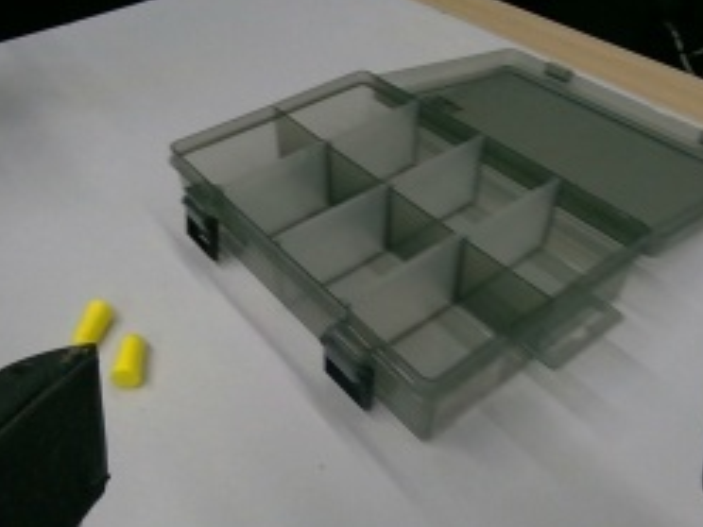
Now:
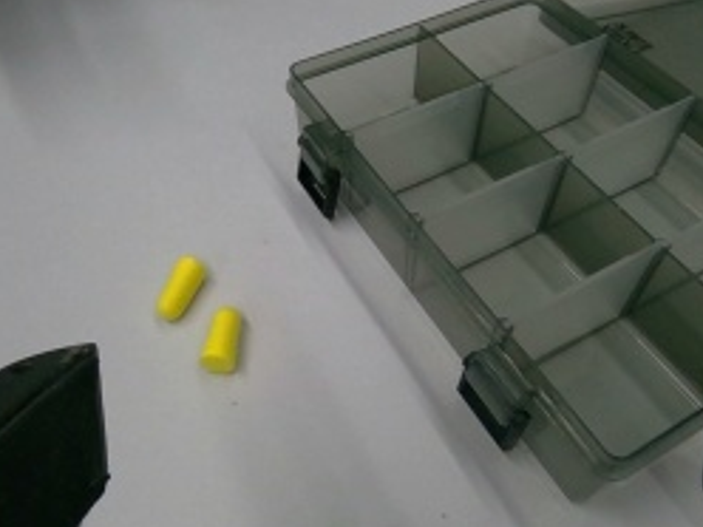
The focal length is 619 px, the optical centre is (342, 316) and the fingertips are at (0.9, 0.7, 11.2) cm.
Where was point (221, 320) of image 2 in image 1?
[127, 344]
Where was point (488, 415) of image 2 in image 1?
[345, 379]
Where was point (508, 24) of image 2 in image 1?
[348, 101]
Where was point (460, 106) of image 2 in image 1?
[308, 160]
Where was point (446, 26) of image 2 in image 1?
[296, 106]
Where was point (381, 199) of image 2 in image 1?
[253, 237]
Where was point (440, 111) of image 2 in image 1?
[293, 166]
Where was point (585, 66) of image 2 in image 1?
[407, 125]
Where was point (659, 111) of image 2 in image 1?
[458, 148]
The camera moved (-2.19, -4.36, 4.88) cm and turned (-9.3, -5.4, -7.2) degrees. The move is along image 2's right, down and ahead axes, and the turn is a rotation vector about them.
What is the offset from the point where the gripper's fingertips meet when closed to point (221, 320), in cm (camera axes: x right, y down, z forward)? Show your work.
Same point in image 1: (127, 344)
Lens distortion: small
Without the rotation = (127, 344) rotated by (9.3, 5.4, 7.2) degrees = (193, 221)
Disparity in y = 221 − 320 = -99 px
Pixels from centre = 221 − 316 = -95 px
Depth = (focal length × move down − pixels from centre × move ahead) / disparity = (619 × (-4.36) − (-95) × 4.88) / (-99) = (-2698.84 − (-463.6)) / (-99) = -2235.24 / (-99) = 22.6 cm
Right of the camera = (x − centre x) × depth / focal length = (221 − 342) × 22.6 / 619 = -4.4 cm
Down from the camera = (y − centre y) × depth / focal length = (320 − 316) × 22.6 / 619 = 0.1 cm
Offset = (right, down, depth) − fingertips = (-4.4, 0.1, 22.6) − (0.9, 0.7, 11.2) = (-5.3, -0.6, 11.4) cm
Between the fingers? no
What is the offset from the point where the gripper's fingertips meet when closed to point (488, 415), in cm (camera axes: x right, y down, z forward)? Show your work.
Same point in image 1: (345, 379)
Lens distortion: small
Without the rotation = (345, 379) rotated by (9.3, 5.4, 7.2) degrees = (402, 282)
Disparity in y = 282 − 415 = -133 px
Pixels from centre = 282 − 316 = -34 px
Depth = (focal length × move down − pixels from centre × move ahead) / disparity = (619 × (-4.36) − (-34) × 4.88) / (-133) = (-2698.84 − (-165.92)) / (-133) = -2532.92 / (-133) = 19.0 cm
Right of the camera = (x − centre x) × depth / focal length = (488 − 342) × 19.0 / 619 = 4.5 cm
Down from the camera = (y − centre y) × depth / focal length = (415 − 316) × 19.0 / 619 = 3.0 cm
Offset = (right, down, depth) − fingertips = (4.5, 3.0, 19.0) − (0.9, 0.7, 11.2) = (3.6, 2.3, 7.8) cm
Between the fingers? no
